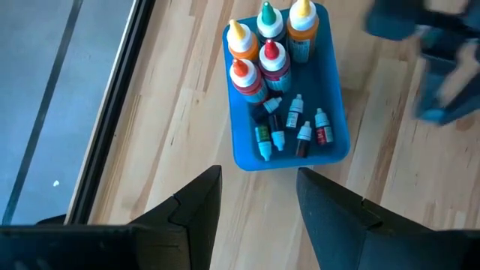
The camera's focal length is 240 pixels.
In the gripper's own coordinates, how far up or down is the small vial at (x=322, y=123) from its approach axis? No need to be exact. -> 0.03 m down
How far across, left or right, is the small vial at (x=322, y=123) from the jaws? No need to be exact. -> 0.09 m to the right
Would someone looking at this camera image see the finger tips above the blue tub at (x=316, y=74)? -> No
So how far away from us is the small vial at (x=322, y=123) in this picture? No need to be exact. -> About 0.30 m
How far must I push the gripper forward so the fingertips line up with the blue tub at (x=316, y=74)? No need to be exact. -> About 0.24 m
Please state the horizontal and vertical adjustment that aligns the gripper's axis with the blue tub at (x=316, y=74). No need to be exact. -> 0.09 m to the right / 0.02 m up
